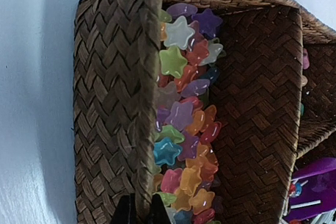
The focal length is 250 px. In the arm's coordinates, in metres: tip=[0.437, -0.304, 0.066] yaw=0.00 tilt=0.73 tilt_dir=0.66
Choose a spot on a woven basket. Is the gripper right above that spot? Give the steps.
Woven basket: pixel (111, 111)
Spot straight below the gripper: (112, 187)
Gap right in the picture ≈ -0.004 m
Gap up in the picture ≈ 0.038 m
Picture right, in the arm's axes = (cos(yaw), sin(yaw)) = (cos(0.00), sin(0.00)) = (1.000, 0.000)
Picture up, in the arm's axes = (-sin(yaw), cos(yaw)) = (0.000, 1.000)
Move = gap right × picture right + gap up × picture up = -0.004 × (1.000, 0.000) + 0.038 × (0.000, 1.000) = (-0.004, 0.038) m
Target = tip + move = (0.437, -0.304) + (-0.004, 0.038) = (0.433, -0.266) m
Distance to move = √((-0.004)² + 0.038²) = 0.038 m
Lined up (within 0.02 m)? 0.038 ≥ 0.02, so no
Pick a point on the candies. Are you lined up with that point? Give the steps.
Candies: pixel (187, 140)
Spot straight below the gripper: (112, 187)
Gap right in the picture ≈ 0.061 m
Gap up in the picture ≈ 0.011 m
Picture right, in the arm's axes = (cos(yaw), sin(yaw)) = (cos(0.00), sin(0.00)) = (1.000, 0.000)
Picture up, in the arm's axes = (-sin(yaw), cos(yaw)) = (0.000, 1.000)
Move = gap right × picture right + gap up × picture up = 0.061 × (1.000, 0.000) + 0.011 × (0.000, 1.000) = (0.061, 0.011) m
Target = tip + move = (0.437, -0.304) + (0.061, 0.011) = (0.498, -0.293) m
Distance to move = √(0.061² + 0.011²) = 0.062 m
Lined up (within 0.02 m)? 0.062 ≥ 0.02, so no
